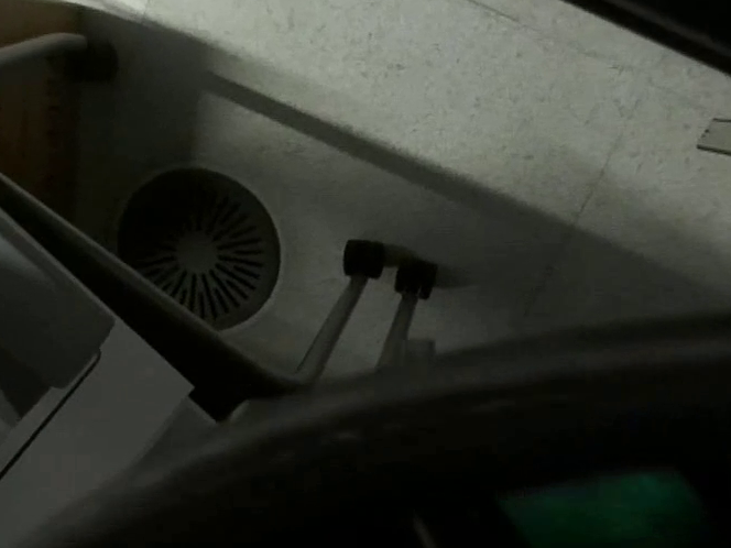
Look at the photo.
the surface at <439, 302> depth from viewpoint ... 43.7 in
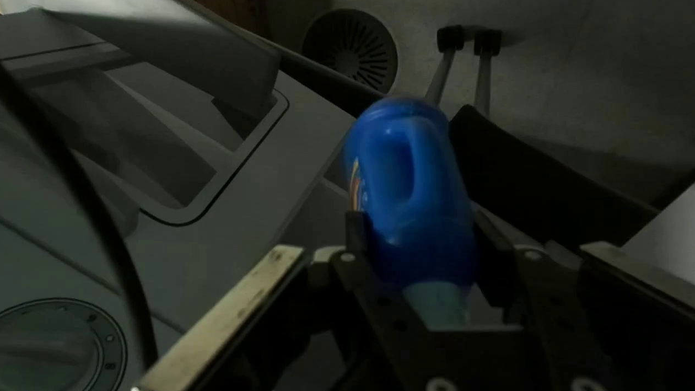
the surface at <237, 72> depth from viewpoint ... 11.3 in
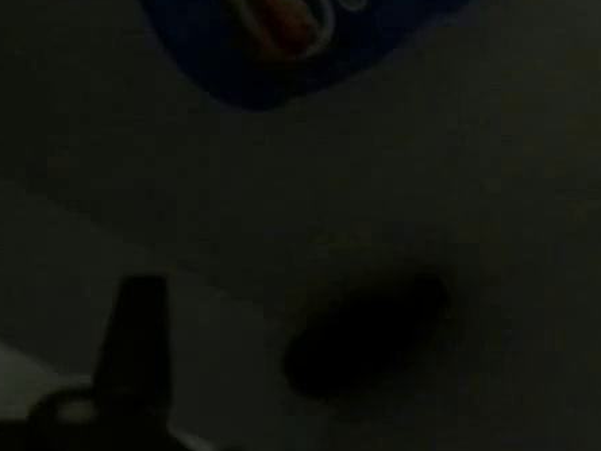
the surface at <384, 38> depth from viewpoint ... 10.9 in
